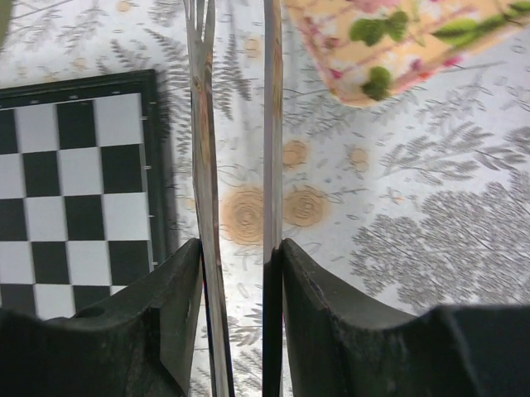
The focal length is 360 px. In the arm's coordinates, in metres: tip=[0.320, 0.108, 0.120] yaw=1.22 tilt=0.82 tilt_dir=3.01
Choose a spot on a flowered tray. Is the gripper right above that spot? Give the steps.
Flowered tray: at (382, 43)
Where the gripper would land: (278, 214)
Error right in the picture ≈ 0.068 m
Error up in the picture ≈ 0.116 m
Picture right, in the arm's axes = (cos(yaw), sin(yaw)) = (cos(1.22), sin(1.22)) = (0.344, 0.939)
Picture up, in the arm's axes = (-sin(yaw), cos(yaw)) = (-0.939, 0.344)
Move = error right · picture right + error up · picture up = 0.068 · (0.344, 0.939) + 0.116 · (-0.939, 0.344) = (-0.086, 0.104) m
Goal = tip + move = (0.320, 0.108) + (-0.086, 0.104) = (0.234, 0.212) m
Length of the move = √((-0.086)² + 0.104²) = 0.135 m
Lined up (within 0.02 m)? 0.135 ≥ 0.02, so no
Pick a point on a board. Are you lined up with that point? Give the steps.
Board: at (28, 222)
Where the gripper would land: (278, 214)
Error right in the picture ≈ -0.198 m
Error up in the picture ≈ -0.008 m
Picture right, in the arm's axes = (cos(yaw), sin(yaw)) = (cos(1.22), sin(1.22)) = (0.344, 0.939)
Picture up, in the arm's axes = (-sin(yaw), cos(yaw)) = (-0.939, 0.344)
Move = error right · picture right + error up · picture up = -0.198 · (0.344, 0.939) + (-0.008) · (-0.939, 0.344) = (-0.061, -0.189) m
Goal = tip + move = (0.320, 0.108) + (-0.061, -0.189) = (0.259, -0.081) m
Length of the move = √((-0.061)² + (-0.189)²) = 0.199 m
Lined up (within 0.02 m)? 0.199 ≥ 0.02, so no
